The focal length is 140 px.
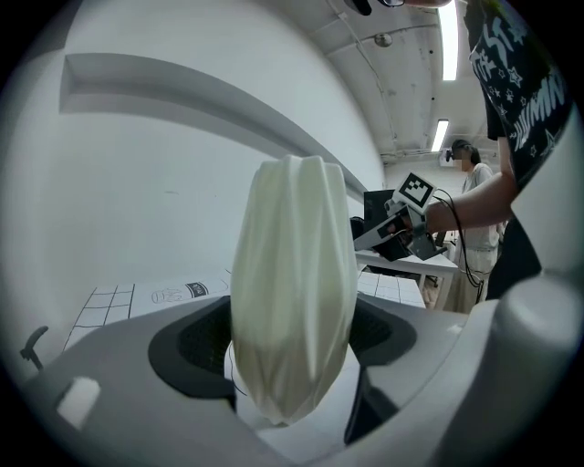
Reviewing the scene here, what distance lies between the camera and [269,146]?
0.710 m

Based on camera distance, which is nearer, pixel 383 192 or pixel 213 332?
pixel 213 332

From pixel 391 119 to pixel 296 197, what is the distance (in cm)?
336.9

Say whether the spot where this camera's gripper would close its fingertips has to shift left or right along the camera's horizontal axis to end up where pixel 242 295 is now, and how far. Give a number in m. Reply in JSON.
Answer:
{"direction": "left", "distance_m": 0.038}

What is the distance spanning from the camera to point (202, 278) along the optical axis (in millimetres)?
373

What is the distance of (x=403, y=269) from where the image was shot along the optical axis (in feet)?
2.354

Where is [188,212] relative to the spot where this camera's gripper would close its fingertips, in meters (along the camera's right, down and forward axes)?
(-0.400, -0.125, 0.348)

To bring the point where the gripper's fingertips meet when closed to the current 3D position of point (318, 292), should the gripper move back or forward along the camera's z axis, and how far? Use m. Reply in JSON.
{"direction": "back", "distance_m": 0.036}

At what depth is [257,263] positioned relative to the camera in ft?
0.255

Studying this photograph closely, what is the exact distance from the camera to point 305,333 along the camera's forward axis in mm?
70

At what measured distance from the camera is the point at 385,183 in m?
3.412

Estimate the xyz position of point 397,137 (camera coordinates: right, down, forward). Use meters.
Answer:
(2.419, -2.135, 2.275)

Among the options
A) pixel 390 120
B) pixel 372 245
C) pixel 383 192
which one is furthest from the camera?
pixel 390 120

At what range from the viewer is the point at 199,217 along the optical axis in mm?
492

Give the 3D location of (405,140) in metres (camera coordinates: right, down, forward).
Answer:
(2.691, -2.120, 2.298)

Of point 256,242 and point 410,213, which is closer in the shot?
point 256,242

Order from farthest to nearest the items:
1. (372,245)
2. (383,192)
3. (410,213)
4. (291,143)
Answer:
(383,192)
(291,143)
(372,245)
(410,213)

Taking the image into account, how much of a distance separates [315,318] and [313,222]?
5.7cm

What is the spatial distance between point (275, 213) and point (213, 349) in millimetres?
103

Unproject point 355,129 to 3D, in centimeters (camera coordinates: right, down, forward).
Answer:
(85.0, -134.1, 145.4)

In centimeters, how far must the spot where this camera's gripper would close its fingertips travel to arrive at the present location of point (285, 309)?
4.1

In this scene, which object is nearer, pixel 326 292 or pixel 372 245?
pixel 326 292

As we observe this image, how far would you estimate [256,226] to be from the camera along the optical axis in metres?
0.081

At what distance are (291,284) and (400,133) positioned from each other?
3.830 meters

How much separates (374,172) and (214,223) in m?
2.781

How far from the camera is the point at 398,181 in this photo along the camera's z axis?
313.6 centimetres

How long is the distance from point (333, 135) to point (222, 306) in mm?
1292
